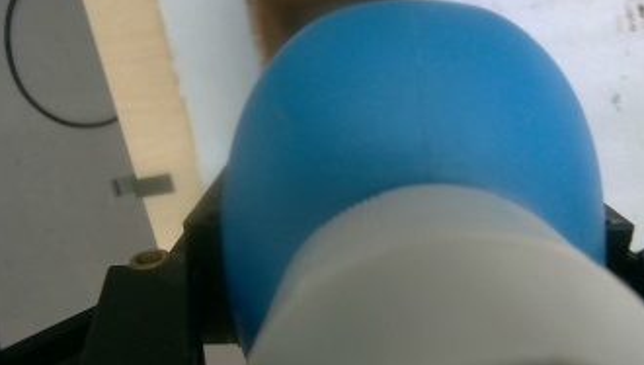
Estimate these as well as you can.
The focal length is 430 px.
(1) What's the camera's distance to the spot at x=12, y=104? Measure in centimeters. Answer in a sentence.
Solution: I'd say 116.6 cm.
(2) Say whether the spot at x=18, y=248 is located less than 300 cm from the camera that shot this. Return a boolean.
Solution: true
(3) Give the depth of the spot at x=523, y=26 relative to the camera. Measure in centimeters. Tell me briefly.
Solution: Estimated at 37.5 cm.
